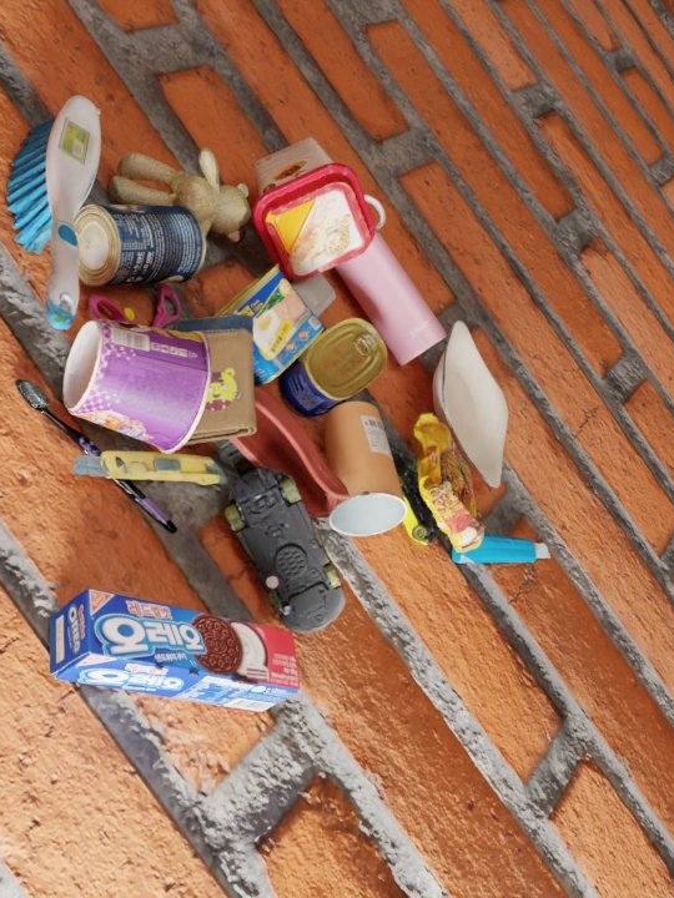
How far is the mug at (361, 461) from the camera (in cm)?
115.6
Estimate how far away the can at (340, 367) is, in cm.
121.6
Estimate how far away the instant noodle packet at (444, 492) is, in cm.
123.1
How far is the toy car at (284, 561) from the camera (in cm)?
104.0
